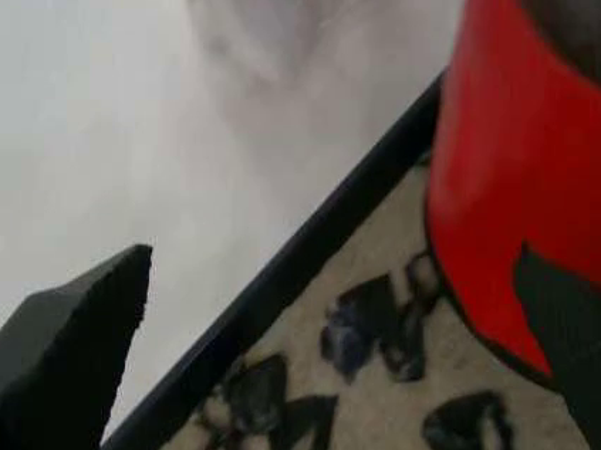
Please tell me the depth of the surface at (x=300, y=378) as seen from the camera. A rough figure will do. Answer: About 447 mm from the camera.
How much distance separates the camera from the surface at (x=310, y=206)? A rough figure will do. Answer: Approximately 475 mm.
Compare the depth of the surface at (x=266, y=389) and the surface at (x=201, y=121); which is closer to the camera? Answer: It looks like the surface at (x=201, y=121) is nearer.
What's the depth of the surface at (x=316, y=243) in this frame? A rough figure will do. Answer: Roughly 488 mm from the viewpoint.
For this image, is the surface at (x=326, y=341) less than 1000 mm away from the camera? Answer: Yes
